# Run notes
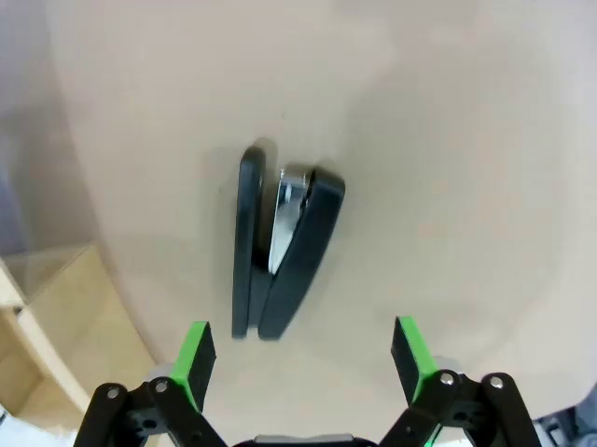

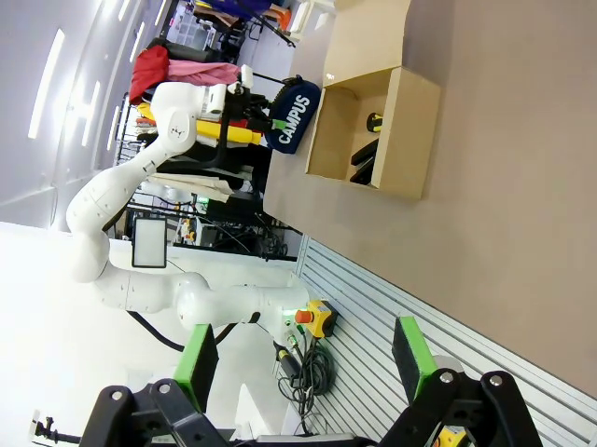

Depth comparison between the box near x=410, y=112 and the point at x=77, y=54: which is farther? the point at x=77, y=54
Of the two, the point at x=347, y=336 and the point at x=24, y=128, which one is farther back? the point at x=24, y=128
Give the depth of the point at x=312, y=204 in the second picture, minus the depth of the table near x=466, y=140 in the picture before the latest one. 62.5 cm
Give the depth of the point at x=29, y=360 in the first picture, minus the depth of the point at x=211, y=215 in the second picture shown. -244.0 cm
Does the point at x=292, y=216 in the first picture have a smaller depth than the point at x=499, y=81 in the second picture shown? yes
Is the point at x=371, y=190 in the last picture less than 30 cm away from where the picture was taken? no
